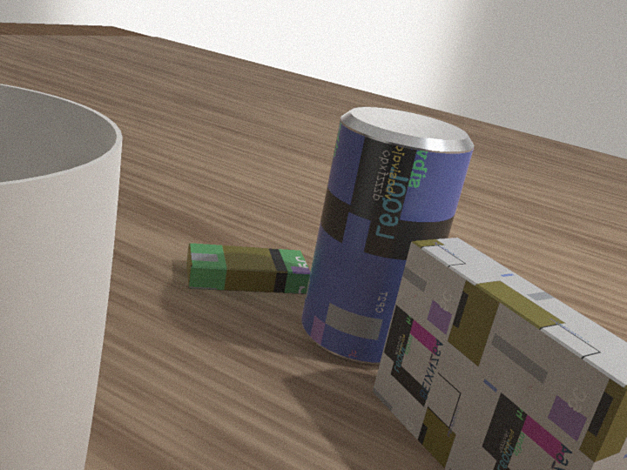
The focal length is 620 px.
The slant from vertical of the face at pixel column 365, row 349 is 0 deg.
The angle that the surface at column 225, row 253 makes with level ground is 0 deg.
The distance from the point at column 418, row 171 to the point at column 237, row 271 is 136 millimetres.
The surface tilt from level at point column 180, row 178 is 0 deg.
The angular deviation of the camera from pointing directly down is 68 deg.
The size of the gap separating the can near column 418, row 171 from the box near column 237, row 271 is 15 millimetres.
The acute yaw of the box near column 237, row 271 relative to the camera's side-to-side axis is 13 deg.
